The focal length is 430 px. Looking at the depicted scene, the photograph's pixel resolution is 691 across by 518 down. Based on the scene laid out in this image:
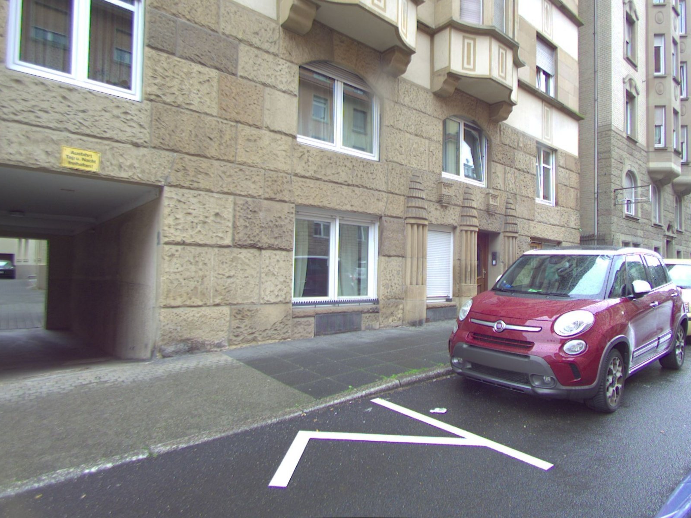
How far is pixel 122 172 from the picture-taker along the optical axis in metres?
5.63

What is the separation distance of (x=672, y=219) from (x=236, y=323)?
22.9 m

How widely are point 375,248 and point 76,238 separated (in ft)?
30.2

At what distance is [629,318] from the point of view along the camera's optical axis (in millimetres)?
4353

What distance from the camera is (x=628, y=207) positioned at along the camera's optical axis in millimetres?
16933

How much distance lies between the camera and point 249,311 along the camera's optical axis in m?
6.73

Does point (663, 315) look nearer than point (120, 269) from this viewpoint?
Yes

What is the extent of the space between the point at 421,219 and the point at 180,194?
4.80 metres

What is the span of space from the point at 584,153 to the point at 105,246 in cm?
1712

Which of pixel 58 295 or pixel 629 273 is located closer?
pixel 629 273

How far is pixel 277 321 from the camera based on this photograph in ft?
23.1

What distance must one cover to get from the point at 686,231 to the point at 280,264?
80.5 ft

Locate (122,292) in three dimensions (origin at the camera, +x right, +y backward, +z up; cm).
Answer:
(-390, -771, -57)

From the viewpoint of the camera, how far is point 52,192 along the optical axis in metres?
7.02

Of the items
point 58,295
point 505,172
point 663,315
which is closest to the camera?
point 663,315

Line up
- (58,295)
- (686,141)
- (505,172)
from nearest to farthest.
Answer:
(505,172)
(58,295)
(686,141)

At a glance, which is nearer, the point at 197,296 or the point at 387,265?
the point at 197,296

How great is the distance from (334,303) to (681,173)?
20.3 meters

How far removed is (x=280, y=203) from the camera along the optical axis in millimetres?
7076

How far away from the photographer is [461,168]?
10.3 m

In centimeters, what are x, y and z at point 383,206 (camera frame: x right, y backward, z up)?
(76, -847, 101)

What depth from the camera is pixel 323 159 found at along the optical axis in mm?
7574

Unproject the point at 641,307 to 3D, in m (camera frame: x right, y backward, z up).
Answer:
(3.34, -4.70, -0.53)
